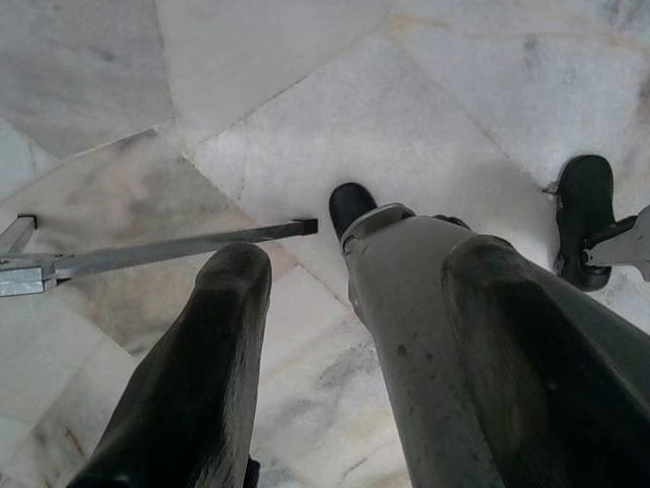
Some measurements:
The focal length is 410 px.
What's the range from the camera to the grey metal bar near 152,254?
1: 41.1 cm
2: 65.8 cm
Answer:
1: 41.1 cm
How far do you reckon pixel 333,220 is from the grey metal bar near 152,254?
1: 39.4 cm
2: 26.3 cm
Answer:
2: 26.3 cm
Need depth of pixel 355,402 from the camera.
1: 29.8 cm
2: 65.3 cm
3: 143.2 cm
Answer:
2: 65.3 cm
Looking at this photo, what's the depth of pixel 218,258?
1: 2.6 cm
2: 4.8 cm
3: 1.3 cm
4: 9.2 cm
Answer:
4: 9.2 cm
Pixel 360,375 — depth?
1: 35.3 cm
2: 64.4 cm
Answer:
2: 64.4 cm
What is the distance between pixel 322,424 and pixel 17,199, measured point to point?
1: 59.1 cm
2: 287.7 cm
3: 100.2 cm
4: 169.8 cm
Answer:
1: 59.1 cm
